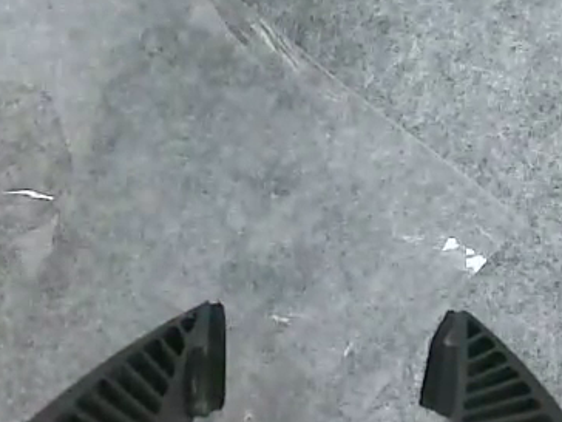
Question: How far off is the point at (348, 169) from whoever took this picture? Reply in plain English.
Answer: Depth: 9.5 in.

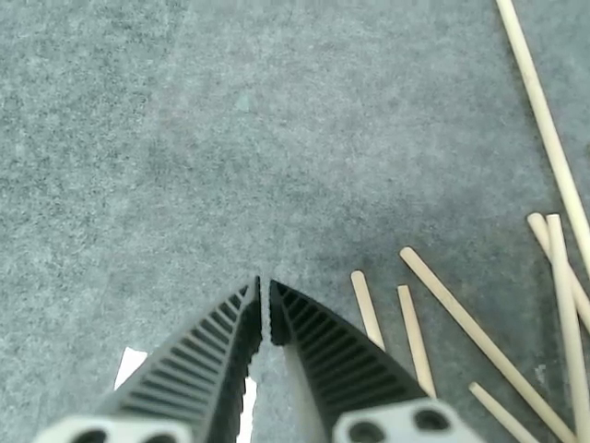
Question: How far off is the point at (481, 229) from whoever took this picture? Reply in plain English.
Answer: Depth: 7.3 in.

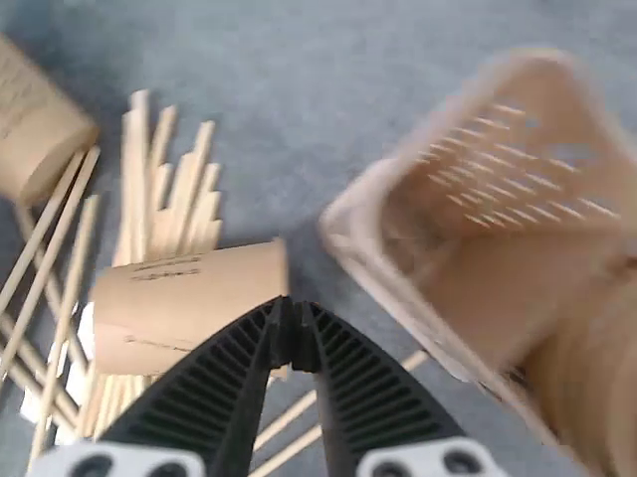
Question: How far off is the point at (155, 320) from whoever took this picture? Reply in plain English.
Answer: Depth: 7.9 in.

